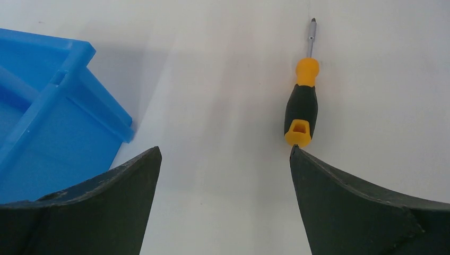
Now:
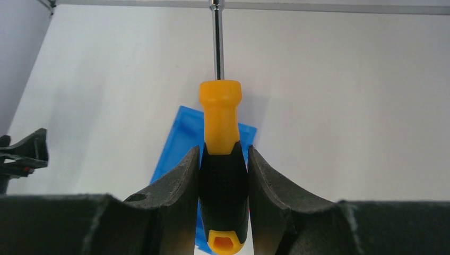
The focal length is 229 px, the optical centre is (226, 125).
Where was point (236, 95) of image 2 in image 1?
moved
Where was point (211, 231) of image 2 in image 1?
moved
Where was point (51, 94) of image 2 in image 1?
out of view
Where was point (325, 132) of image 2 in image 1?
[259, 92]
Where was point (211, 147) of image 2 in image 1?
moved
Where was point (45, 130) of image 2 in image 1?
out of view
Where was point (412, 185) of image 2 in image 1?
[429, 172]
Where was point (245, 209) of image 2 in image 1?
moved
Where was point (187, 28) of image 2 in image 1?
out of view
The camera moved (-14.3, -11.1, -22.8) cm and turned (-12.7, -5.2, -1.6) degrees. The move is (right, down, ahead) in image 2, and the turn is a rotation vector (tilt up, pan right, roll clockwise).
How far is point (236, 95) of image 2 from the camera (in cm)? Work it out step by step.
In image 1: it moved, so can't triangulate
Depth: about 12.4 cm
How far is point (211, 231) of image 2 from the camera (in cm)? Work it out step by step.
In image 1: it moved, so can't triangulate
Depth: about 13.1 cm
